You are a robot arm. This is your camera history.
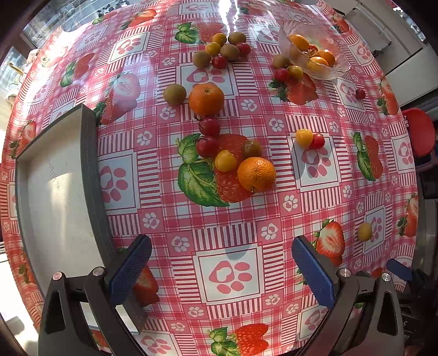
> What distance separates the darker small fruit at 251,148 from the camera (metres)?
Maybe 0.166 meters.
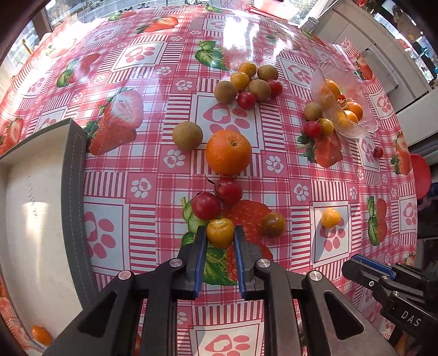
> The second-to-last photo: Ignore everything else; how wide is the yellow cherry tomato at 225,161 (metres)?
0.022 meters, roughly.
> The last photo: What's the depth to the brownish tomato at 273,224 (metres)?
0.133 meters, roughly.
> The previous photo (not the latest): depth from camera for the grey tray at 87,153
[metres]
0.146 meters or so.
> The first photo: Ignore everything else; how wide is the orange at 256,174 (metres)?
Probably around 0.037 meters.
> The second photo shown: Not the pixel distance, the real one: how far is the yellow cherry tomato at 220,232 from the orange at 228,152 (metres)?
Best guess: 0.059 meters.
